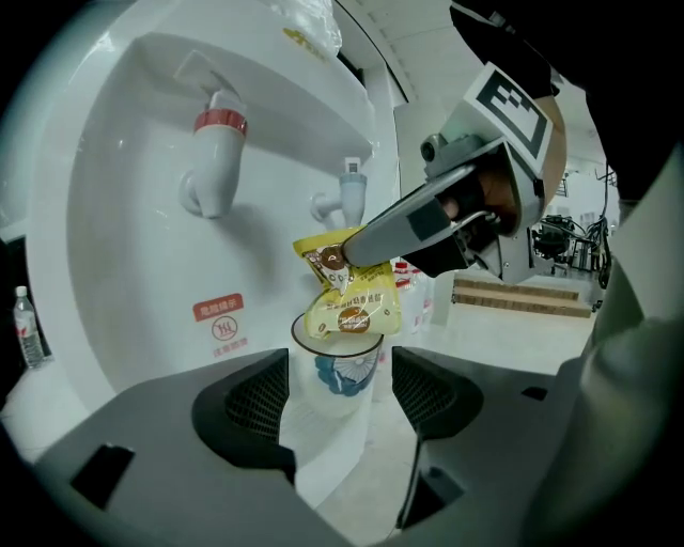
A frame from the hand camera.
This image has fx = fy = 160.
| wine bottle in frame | N |
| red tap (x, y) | (219, 140) |
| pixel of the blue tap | (350, 197) |
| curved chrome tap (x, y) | Not in the image |
